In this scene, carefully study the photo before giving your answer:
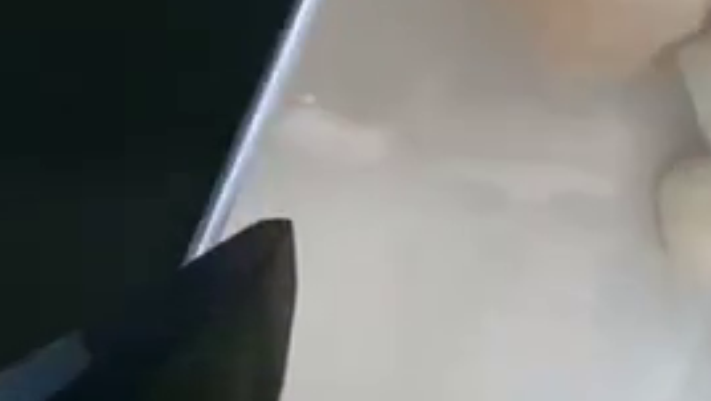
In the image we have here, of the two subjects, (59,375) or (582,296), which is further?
(582,296)

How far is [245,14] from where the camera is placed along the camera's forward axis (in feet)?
0.574

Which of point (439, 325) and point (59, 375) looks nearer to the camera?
point (59, 375)

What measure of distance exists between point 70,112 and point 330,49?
0.053 m

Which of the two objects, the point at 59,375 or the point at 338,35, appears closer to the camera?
the point at 59,375

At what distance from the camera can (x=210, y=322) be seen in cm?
8.0

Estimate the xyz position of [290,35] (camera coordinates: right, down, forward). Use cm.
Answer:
(-1.3, -3.3, 17.5)

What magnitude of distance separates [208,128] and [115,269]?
0.122 feet

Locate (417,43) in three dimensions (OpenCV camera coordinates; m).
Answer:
(0.013, -0.032, 0.176)

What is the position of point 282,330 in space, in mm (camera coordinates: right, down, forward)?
(-8, 14, 99)

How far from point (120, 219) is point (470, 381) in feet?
0.287

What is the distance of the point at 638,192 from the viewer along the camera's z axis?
0.629ft

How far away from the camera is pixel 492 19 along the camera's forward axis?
0.175m

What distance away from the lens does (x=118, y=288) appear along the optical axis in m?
0.195

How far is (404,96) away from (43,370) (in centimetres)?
11.8

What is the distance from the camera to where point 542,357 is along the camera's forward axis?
8.12 inches

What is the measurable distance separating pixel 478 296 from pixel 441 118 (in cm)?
4.4

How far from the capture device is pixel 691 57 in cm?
14.7

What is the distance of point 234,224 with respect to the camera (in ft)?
0.620

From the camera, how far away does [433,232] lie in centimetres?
19.2

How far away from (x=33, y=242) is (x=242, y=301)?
0.117 metres
